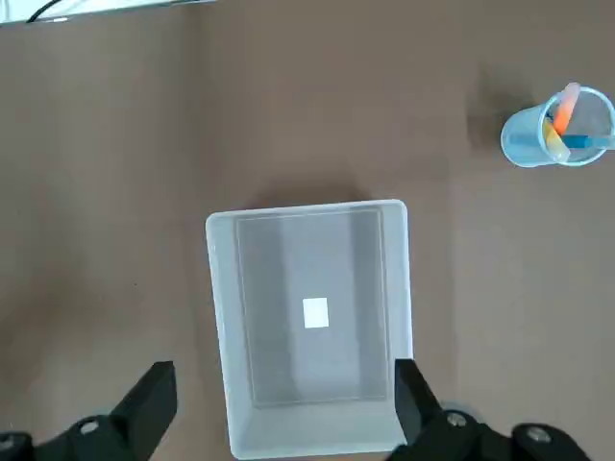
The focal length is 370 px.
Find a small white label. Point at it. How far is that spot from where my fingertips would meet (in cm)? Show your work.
Where the fingertips would meet: at (288, 362), depth ≈ 15.6 cm
Small white label: at (314, 306), depth ≈ 54.9 cm
Ahead = object depth - fingertip depth = 54.9 - 15.6 = 39.3 cm
Right of the fingertips ≈ 1.7 cm
Down from the fingertips ≈ 5.5 cm
Straight-line distance = √(ahead² + right² + down²) = √(39.3² + 1.7² + 5.5²) = 39.7 cm
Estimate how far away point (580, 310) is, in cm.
53.9
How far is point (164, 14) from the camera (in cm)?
50.8
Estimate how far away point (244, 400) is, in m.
0.532
